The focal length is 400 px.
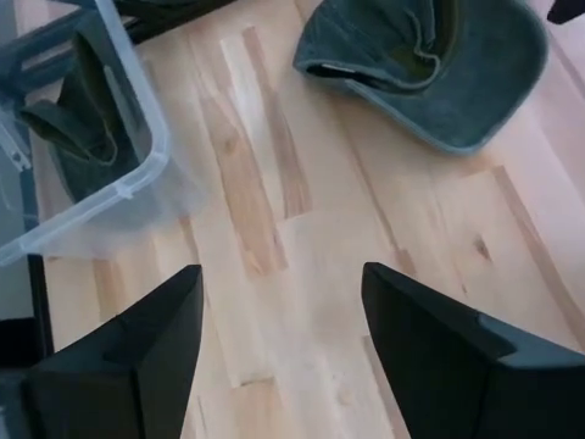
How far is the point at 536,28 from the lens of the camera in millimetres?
369

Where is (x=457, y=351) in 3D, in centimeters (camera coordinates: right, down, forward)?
(2.7, 2.2, 6.9)

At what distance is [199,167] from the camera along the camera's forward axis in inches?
17.19

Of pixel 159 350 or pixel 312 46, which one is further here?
pixel 312 46

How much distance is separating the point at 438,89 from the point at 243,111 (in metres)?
0.202

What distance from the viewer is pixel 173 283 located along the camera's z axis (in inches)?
3.57

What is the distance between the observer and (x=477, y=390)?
0.211 ft

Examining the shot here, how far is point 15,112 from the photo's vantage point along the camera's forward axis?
18.12 inches

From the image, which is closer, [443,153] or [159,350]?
[159,350]

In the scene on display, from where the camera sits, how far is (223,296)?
15.73 inches

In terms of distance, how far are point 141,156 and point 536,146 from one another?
358mm

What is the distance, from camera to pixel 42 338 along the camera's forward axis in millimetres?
415

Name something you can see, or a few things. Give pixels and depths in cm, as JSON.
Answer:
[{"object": "table", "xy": [282, 274], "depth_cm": 39.6}]

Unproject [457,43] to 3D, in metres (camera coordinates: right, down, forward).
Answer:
(0.158, -0.170, 0.397)

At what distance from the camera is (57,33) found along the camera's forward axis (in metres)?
0.455

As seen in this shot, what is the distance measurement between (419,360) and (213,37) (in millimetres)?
480

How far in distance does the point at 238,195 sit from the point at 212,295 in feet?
0.354
